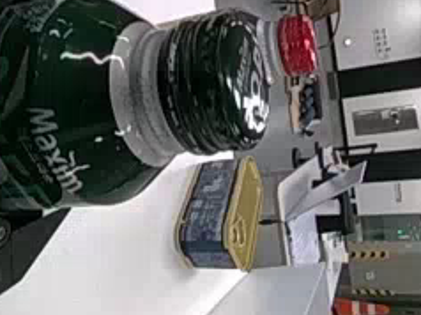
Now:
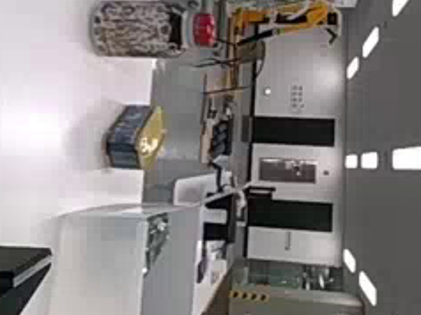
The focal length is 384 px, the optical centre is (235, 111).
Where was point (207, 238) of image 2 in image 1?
[322, 230]
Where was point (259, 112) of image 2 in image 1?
[342, 66]
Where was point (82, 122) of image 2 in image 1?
[136, 239]
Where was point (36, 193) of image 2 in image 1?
out of view
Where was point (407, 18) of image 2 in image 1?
out of view
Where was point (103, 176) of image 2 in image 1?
[188, 287]
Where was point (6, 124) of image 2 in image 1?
out of view
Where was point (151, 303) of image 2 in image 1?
out of view
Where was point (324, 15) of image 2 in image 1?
out of view
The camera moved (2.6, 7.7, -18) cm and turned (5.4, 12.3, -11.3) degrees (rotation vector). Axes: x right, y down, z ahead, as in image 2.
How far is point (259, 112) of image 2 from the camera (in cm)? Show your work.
Same point in image 1: (342, 66)
Lens distortion: small
Corrected for the turn = (342, 66) rotated by (-5.4, -12.3, 11.3) degrees = (260, 116)
Parallax in y = 116 - 112 = 4 px, too small to triangulate
Depth by eye: about 782.0 cm
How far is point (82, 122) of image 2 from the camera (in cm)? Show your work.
Same point in image 1: (136, 239)
Lens distortion: small
Corrected for the turn = (136, 239) rotated by (-5.4, -12.3, 11.3) degrees = (5, 261)
Parallax in y = 261 - 122 = 139 px
Pixels from centre = 261 - 111 = 150 px
Depth = (focal length * move down - pixels from centre * move ahead) / parallax = (384 * 7.7 - 150 * (-18)) / 139 = (2956.8 - (-2700)) / 139 = 5656.8 / 139 = 40.7 cm
